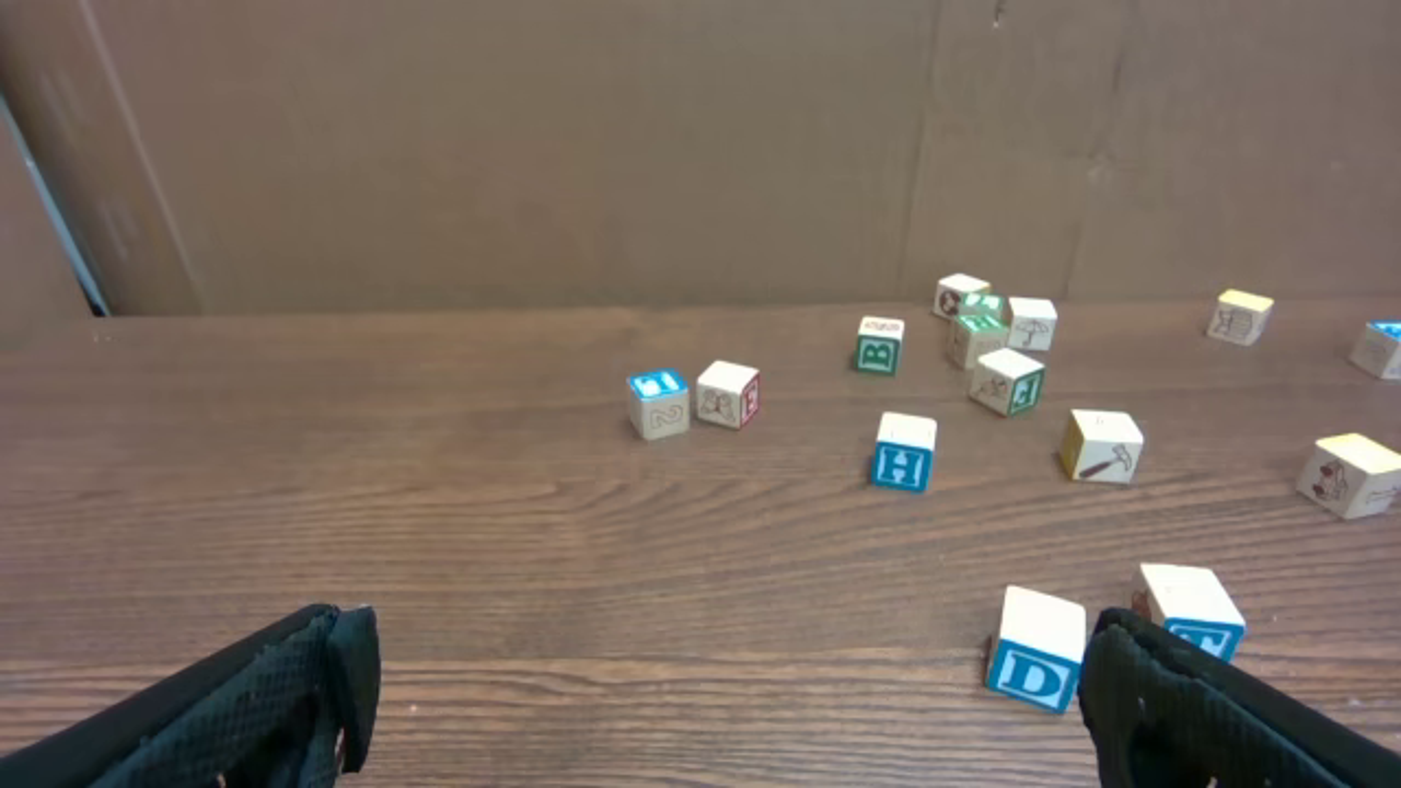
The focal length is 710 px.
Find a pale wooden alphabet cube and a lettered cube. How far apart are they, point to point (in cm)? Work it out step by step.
Pale wooden alphabet cube: pixel (1185, 603), depth ≈ 27.9 cm
Lettered cube: pixel (1038, 646), depth ≈ 26.1 cm
Difference across the image ≈ 6.8 cm
Depth difference = 27.9 − 26.1 = 1.8 cm
Distance = √(difference across the image² + depth difference²) = √(6.8² + 1.8²) = 7.0 cm
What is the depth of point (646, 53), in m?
0.531
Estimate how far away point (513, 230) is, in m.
0.609
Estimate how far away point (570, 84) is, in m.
0.545
